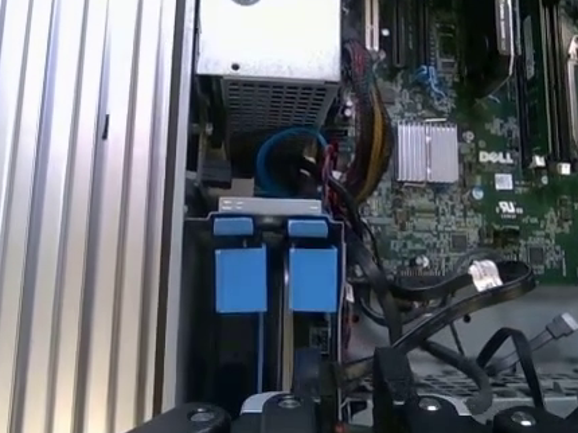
pixel (22, 285) range from camera (cm): 36.5
spatial distance pixel (459, 205) to pixel (249, 238) (cm): 20.3
pixel (249, 238) vs pixel (31, 203) nearer: pixel (249, 238)
pixel (171, 231) observed depth (cm): 21.0
